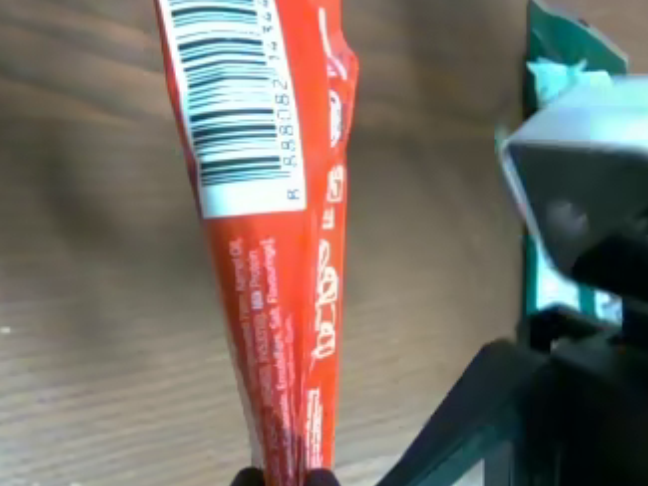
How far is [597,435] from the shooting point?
148 millimetres

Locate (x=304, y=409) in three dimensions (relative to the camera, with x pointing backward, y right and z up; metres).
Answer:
(-0.084, -0.003, -0.022)

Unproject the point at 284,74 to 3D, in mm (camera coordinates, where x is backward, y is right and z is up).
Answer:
(-90, -6, 23)

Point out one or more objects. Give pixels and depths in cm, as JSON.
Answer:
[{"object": "packet", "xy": [276, 257], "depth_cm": 8.6}]

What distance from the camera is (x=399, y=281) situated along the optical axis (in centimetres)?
33.8

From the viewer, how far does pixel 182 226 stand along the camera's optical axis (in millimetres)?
247

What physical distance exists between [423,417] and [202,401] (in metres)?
0.143

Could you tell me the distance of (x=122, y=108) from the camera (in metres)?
0.232

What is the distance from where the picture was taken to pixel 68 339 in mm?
213

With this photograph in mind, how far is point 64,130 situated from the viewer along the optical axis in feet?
0.710

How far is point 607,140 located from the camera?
4.55 inches

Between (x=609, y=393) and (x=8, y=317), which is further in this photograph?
(x=8, y=317)

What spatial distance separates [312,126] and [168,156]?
0.541 feet

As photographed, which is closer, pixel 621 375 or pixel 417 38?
pixel 621 375

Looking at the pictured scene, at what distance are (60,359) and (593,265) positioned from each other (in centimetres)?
16.5

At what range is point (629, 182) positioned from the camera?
0.114m

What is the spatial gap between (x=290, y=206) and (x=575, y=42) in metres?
0.439

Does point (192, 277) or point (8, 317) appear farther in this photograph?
point (192, 277)
